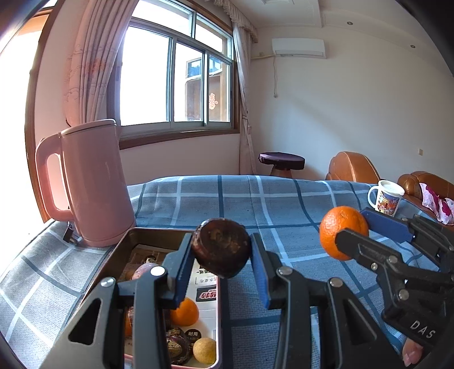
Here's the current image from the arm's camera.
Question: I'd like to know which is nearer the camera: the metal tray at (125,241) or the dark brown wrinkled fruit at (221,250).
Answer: dark brown wrinkled fruit

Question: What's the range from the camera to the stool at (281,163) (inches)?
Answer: 78.0

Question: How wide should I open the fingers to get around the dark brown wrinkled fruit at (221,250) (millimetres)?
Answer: 38

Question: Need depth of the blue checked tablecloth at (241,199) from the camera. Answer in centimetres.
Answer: 42.3

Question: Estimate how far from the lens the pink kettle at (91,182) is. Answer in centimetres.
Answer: 23.9

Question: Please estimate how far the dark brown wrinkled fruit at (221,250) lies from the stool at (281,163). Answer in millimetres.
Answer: 2051

